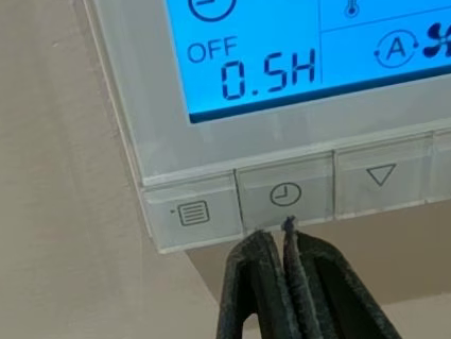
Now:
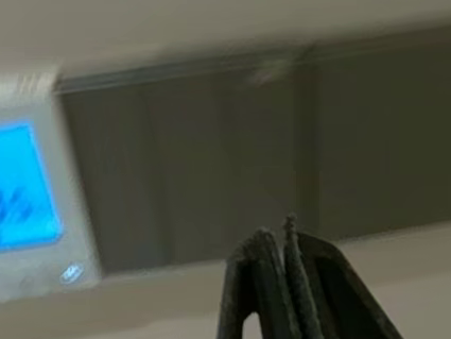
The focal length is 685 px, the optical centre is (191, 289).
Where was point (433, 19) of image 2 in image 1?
out of view
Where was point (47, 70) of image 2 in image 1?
out of view
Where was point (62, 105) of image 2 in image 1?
out of view
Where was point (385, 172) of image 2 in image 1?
out of view
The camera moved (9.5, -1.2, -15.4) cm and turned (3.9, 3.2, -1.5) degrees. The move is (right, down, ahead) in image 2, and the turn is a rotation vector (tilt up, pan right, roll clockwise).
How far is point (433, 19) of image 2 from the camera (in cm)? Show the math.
Same point in image 1: out of view, so can't triangulate
Depth by eye ≈ 24.7 cm
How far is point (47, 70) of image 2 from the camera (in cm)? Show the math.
Same point in image 1: out of view, so can't triangulate
Depth by eye ≈ 24.9 cm
